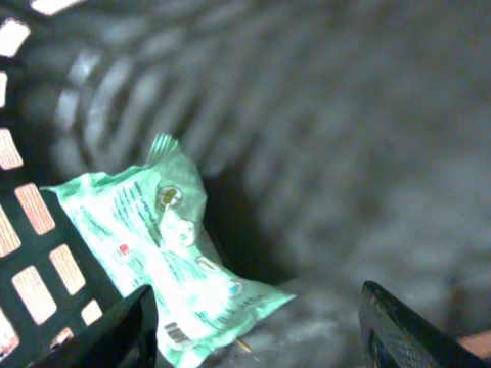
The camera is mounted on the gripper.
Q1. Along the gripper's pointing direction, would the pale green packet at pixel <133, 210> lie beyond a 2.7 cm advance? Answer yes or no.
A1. yes

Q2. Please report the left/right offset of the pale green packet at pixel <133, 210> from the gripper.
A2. About 5.7 cm to the left, I think.

